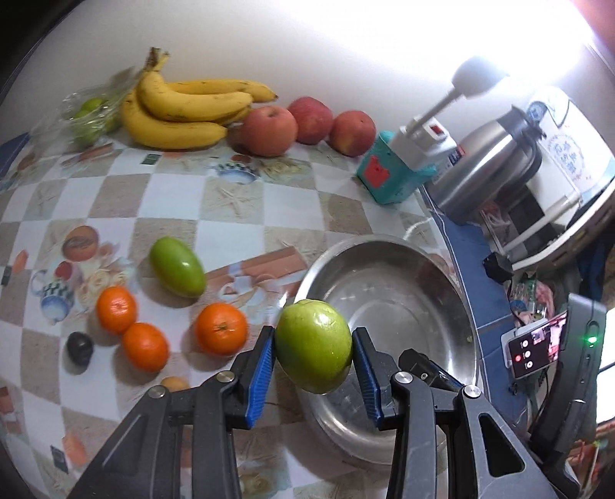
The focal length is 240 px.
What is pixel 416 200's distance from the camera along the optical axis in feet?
1.20

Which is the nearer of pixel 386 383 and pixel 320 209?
pixel 386 383

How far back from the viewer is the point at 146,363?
118mm

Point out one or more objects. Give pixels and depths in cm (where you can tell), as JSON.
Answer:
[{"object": "large green fruit", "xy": [313, 345], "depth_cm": 9.9}, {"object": "green mango", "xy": [177, 266], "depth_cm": 15.2}, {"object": "steel bowl", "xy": [441, 276], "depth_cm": 25.5}, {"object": "bench", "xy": [246, 200], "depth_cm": 23.4}, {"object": "lamp", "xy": [474, 75]}]

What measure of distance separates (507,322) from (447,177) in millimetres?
306

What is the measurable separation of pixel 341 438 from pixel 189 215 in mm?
235

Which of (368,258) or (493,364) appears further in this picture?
(493,364)

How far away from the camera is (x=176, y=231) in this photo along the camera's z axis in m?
0.19

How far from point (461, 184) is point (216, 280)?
1.386 feet

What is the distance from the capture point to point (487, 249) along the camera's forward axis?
0.41 metres

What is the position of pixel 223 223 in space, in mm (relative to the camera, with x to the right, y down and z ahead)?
(-85, -45, 213)

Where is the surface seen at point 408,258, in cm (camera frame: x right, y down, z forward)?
(11.1, -1.4, 25.6)

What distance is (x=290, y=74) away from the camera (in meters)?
0.28

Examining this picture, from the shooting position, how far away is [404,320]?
0.797 ft

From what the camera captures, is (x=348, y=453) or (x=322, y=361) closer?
(x=322, y=361)

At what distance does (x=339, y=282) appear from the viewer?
22.5cm

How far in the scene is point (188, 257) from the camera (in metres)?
0.16

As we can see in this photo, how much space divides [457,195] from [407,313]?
275 millimetres
